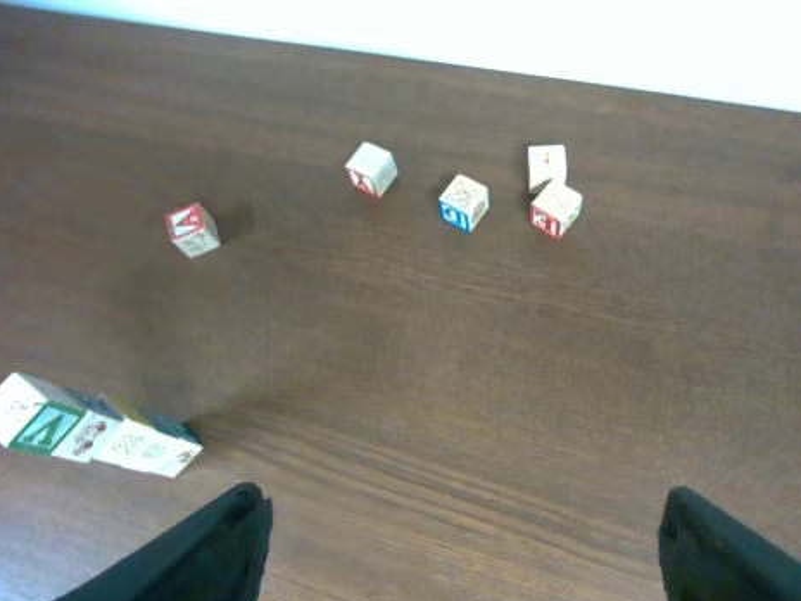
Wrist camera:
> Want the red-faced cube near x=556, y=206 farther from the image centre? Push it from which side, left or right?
Left.
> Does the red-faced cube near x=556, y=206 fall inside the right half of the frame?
Yes.
